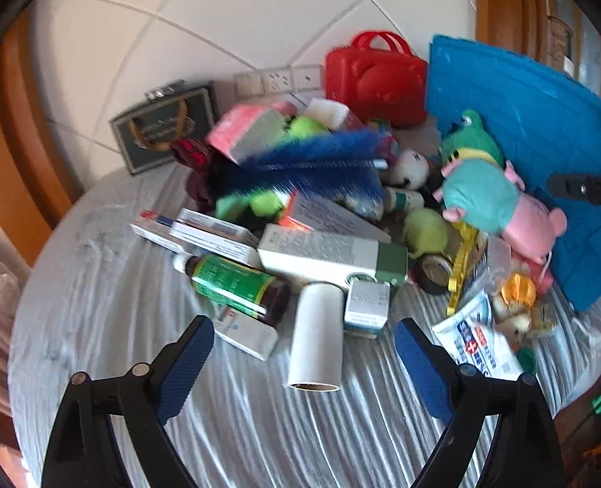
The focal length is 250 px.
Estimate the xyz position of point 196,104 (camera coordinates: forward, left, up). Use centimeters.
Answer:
(49.7, 25.6, 34.5)

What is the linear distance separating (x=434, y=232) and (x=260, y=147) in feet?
0.831

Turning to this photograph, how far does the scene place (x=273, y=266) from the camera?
25.9 cm

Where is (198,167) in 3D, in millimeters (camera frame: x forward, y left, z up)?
(308, 141, 107)

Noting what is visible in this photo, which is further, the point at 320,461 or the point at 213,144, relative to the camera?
the point at 213,144

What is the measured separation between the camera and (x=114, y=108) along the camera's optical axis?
1.645ft

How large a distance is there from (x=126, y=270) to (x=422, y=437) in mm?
452

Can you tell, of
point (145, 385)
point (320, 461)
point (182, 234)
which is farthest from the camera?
point (182, 234)

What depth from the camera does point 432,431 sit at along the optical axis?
158 millimetres

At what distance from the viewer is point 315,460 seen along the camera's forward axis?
6.02 inches

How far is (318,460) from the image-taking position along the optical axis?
0.502ft

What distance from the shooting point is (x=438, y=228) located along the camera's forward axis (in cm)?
28.5

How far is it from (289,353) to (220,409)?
0.092 metres

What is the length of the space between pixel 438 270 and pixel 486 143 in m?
0.220

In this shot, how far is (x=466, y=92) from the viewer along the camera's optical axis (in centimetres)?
35.2

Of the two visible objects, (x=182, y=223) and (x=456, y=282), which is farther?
(x=182, y=223)

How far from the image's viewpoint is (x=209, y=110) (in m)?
0.517

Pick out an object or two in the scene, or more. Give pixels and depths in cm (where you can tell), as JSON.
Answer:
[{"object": "white roll", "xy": [317, 336]}, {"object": "green label", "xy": [234, 286], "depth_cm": 25.0}, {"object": "grey striped cloth", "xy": [104, 284], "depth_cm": 30.5}, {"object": "blue feather duster", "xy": [315, 160]}]
